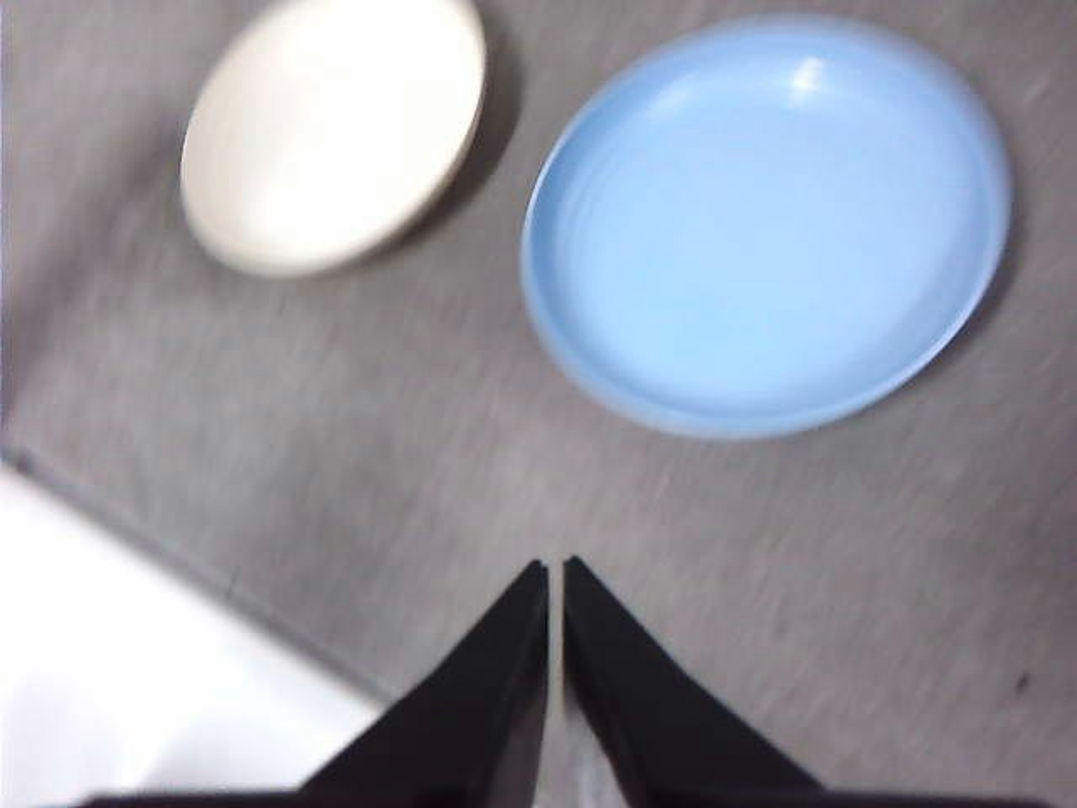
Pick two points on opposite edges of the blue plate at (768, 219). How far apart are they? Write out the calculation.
Actual span ≈ 20.4 cm
Opposite edges: (523, 276), (1008, 179)
Span in the image = √((1008 - 523)² + (276 - 179)²) = 495 px
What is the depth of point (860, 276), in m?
0.326
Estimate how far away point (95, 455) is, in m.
0.446
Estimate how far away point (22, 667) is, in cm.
41.6
